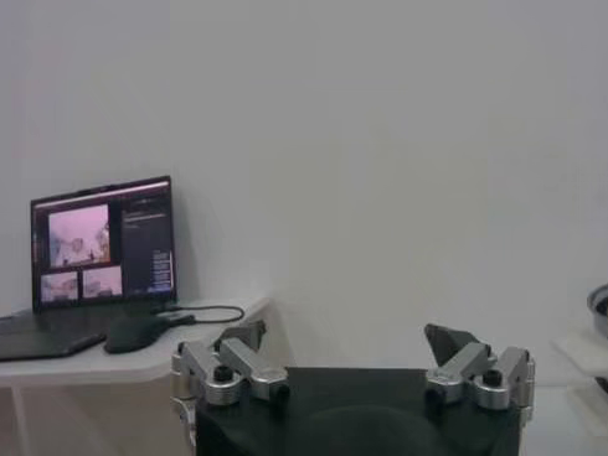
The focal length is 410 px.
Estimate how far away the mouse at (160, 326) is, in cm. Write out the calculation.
Actual span ~ 13.1 cm
Endpoints: (107, 340), (194, 318)
Span in the image = sqrt((194 - 107)**2 + (340 - 318)**2) = 90 px
Depth = focal length * actual span / span in the image = 410 * 13.1 / 90 = 59.7 cm
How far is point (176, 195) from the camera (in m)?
0.86
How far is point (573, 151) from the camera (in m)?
0.67
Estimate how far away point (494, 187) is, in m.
0.70
